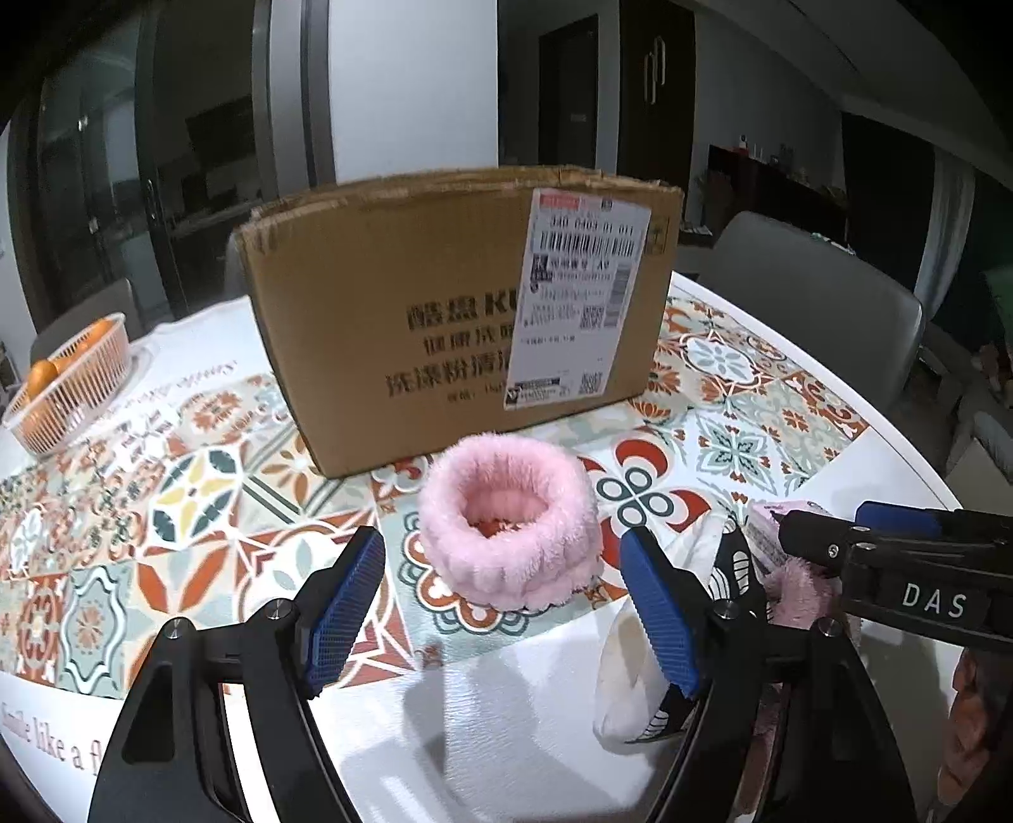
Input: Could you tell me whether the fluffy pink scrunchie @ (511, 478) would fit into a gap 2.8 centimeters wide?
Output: No.
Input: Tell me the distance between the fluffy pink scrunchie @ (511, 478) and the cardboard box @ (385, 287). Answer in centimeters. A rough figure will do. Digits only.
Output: 10
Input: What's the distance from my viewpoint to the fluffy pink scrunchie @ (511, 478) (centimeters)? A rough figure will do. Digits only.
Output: 17
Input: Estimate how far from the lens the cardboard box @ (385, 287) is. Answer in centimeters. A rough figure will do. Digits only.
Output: 15
